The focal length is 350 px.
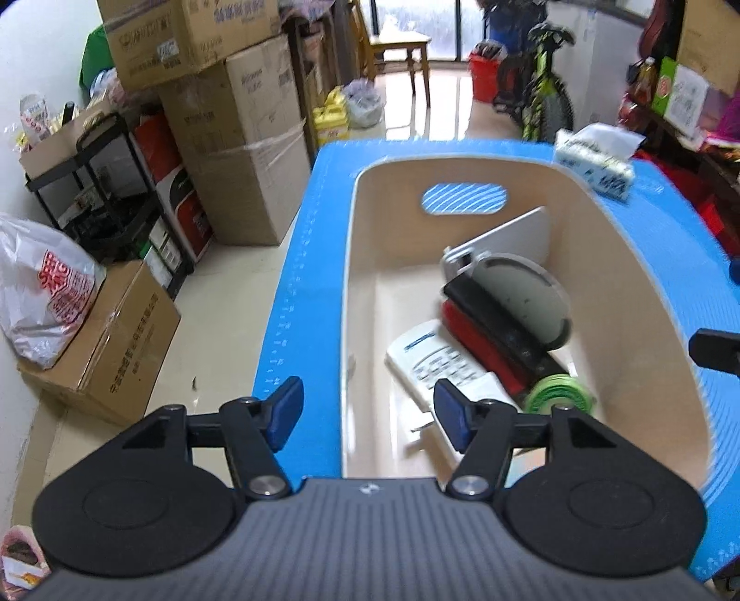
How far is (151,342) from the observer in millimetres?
782

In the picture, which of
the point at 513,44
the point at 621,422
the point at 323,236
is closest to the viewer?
the point at 621,422

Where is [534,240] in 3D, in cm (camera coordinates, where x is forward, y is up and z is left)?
(29.1, 5.7, -15.3)

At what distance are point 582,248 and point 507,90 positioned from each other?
1.632 meters

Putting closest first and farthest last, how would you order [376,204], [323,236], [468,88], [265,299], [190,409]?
[376,204]
[323,236]
[190,409]
[265,299]
[468,88]

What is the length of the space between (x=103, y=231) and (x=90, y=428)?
0.567 metres

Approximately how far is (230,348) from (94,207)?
594mm

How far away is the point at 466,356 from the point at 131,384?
81.5cm

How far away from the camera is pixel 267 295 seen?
962 millimetres

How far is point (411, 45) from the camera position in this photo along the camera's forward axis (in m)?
1.478

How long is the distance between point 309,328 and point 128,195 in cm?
91.4

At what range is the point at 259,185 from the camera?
0.910 meters

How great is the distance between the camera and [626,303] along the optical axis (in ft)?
0.665

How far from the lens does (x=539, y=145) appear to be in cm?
52.1

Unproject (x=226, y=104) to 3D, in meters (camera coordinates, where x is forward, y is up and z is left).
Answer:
(0.709, 0.497, 0.360)

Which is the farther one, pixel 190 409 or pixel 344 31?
pixel 344 31

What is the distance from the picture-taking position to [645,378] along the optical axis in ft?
0.574

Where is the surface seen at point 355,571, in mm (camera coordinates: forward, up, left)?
(38, -39, 2)

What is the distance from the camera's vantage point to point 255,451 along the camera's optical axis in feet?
0.222

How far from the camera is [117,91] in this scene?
1.931ft

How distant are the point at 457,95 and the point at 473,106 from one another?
0.245m

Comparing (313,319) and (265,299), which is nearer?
(313,319)

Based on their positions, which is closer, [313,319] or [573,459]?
[573,459]
